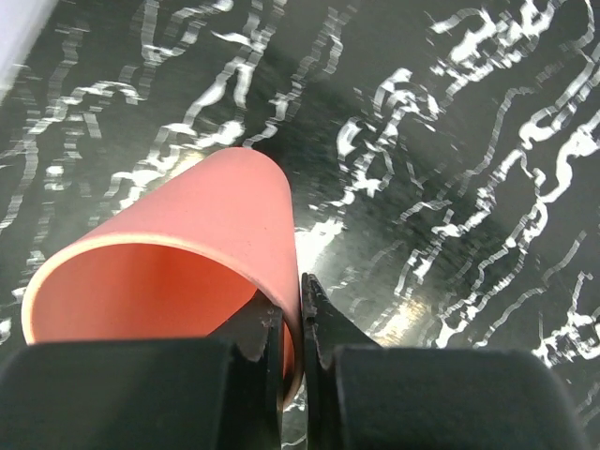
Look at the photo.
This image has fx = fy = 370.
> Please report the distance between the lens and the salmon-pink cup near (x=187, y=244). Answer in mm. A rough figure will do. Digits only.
90
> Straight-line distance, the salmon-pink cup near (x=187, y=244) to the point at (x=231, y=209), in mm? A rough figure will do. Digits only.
28
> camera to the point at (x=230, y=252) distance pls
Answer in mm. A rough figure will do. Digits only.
94
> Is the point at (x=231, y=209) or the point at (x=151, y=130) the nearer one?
point at (x=231, y=209)
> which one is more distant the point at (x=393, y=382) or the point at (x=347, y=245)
point at (x=347, y=245)
